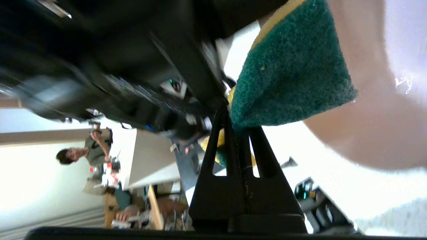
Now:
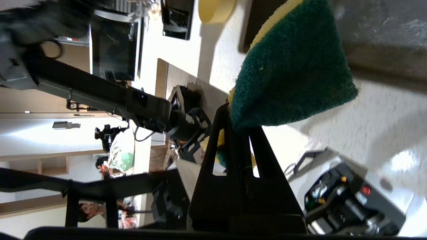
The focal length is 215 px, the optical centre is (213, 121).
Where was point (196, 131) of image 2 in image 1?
[197, 133]
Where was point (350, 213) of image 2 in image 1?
[338, 213]
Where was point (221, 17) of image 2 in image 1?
out of view
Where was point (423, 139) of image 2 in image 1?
out of view
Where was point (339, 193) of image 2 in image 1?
hidden
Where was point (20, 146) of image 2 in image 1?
out of view
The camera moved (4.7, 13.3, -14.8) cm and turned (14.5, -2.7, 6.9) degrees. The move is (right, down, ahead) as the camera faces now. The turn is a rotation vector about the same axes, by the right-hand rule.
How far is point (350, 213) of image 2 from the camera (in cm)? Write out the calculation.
Match in image 1: (338, 213)
Lens distortion: small
Without the rotation = (338, 213) rotated by (-14.5, 2.7, -6.9) degrees = (389, 271)
Parallax in y = 271 - 213 = 58 px
Pixels from centre = 271 - 121 = 150 px
Depth = (focal length * move down - pixels from centre * move ahead) / parallax = (215 * 13.3 - 150 * (-14.8)) / 58 = (2859.5 - (-2220)) / 58 = 5079.5 / 58 = 87.6 cm
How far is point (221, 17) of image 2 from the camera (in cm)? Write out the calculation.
Match in image 1: out of view, so can't triangulate
Estimated depth ≈ 51.1 cm
